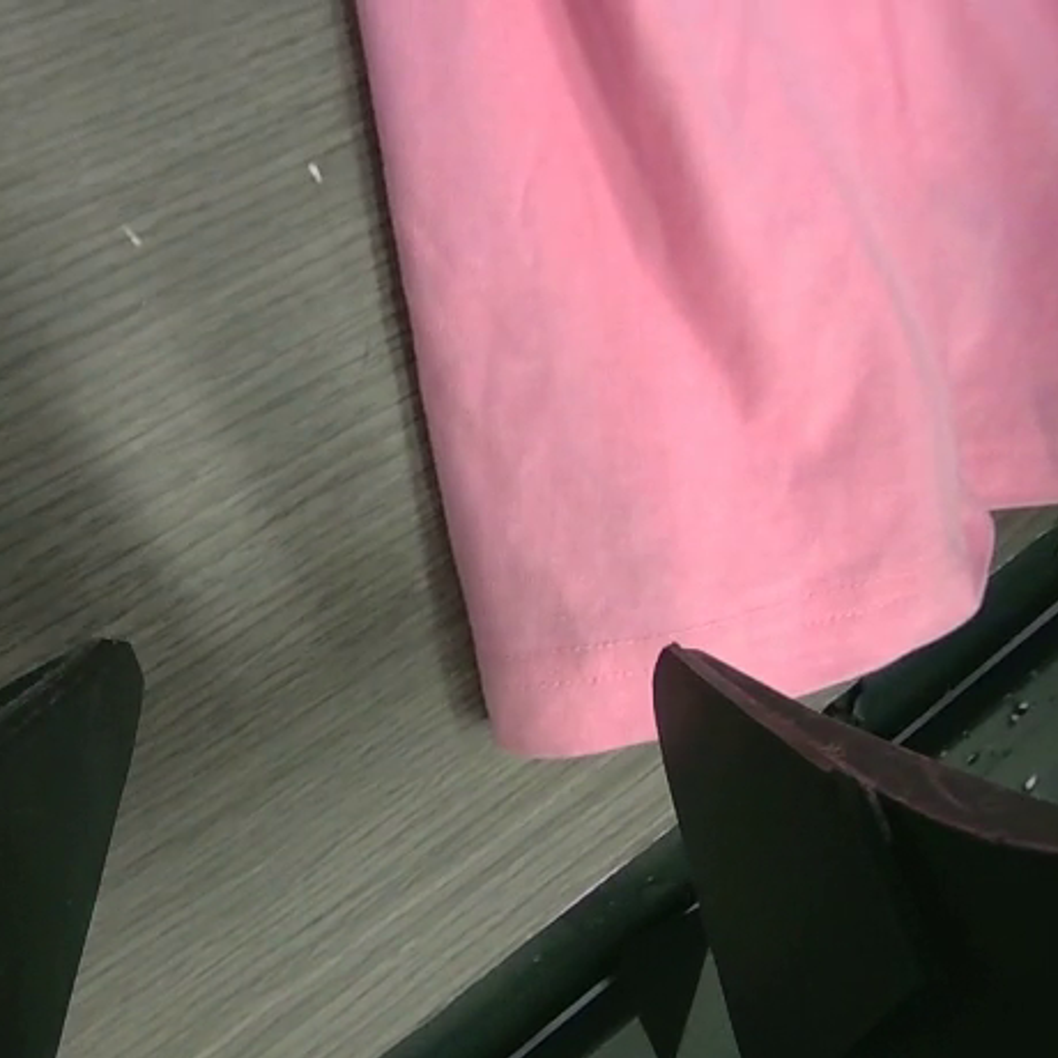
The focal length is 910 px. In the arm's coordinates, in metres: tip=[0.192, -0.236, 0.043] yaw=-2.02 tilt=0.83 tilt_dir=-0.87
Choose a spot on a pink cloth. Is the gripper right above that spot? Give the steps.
Pink cloth: at (773, 277)
Where the gripper would land: (331, 630)
Error right in the picture ≈ 0.090 m
Error up in the picture ≈ 0.070 m
Picture right, in the arm's axes = (cos(yaw), sin(yaw)) = (cos(-2.02), sin(-2.02)) = (-0.434, -0.901)
Picture up, in the arm's axes = (-sin(yaw), cos(yaw)) = (0.901, -0.434)
Move = error right * picture right + error up * picture up = 0.090 * (-0.434, -0.901) + 0.070 * (0.901, -0.434) = (0.024, -0.111) m
Target = tip + move = (0.192, -0.236) + (0.024, -0.111) = (0.216, -0.347) m
Length of the move = sqrt(0.024^2 + (-0.111)^2) = 0.114 m
Lined up (within 0.02 m)? 0.114 >= 0.02, so no
